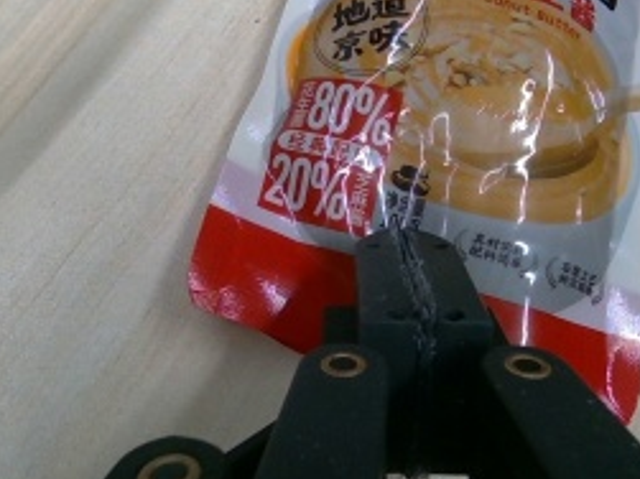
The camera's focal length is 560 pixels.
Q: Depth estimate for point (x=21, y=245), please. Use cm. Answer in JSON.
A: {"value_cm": 10.9}
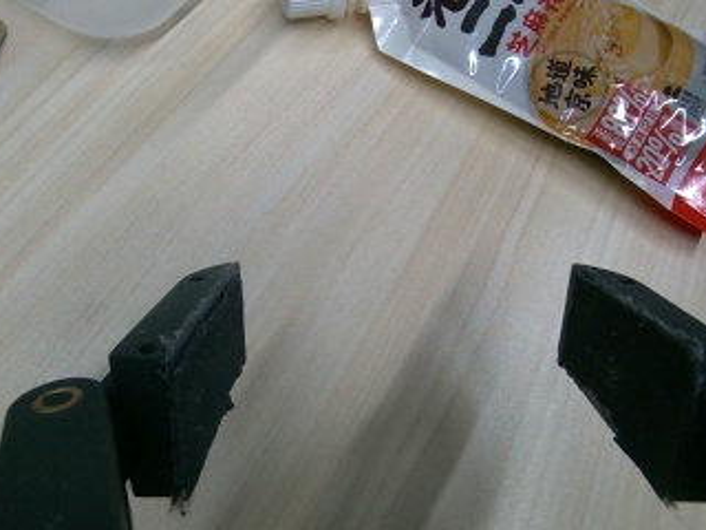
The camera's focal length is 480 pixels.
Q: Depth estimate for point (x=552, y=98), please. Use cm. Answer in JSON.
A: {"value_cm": 15.4}
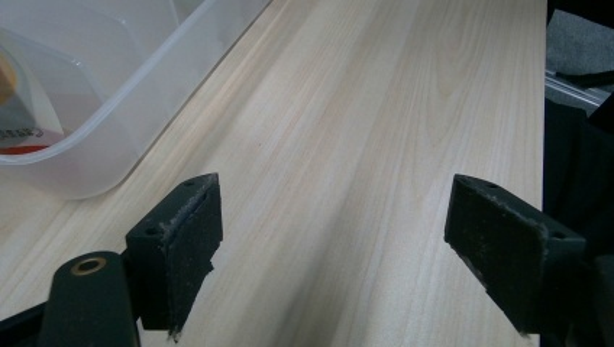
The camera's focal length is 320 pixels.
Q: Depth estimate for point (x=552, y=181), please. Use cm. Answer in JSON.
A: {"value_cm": 27.6}
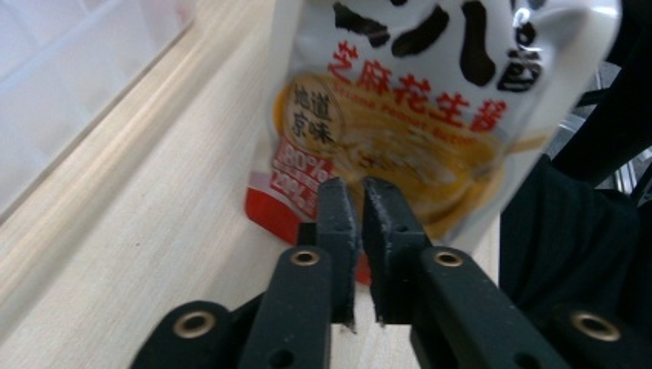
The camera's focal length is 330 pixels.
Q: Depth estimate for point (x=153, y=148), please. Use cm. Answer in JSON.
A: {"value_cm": 16.0}
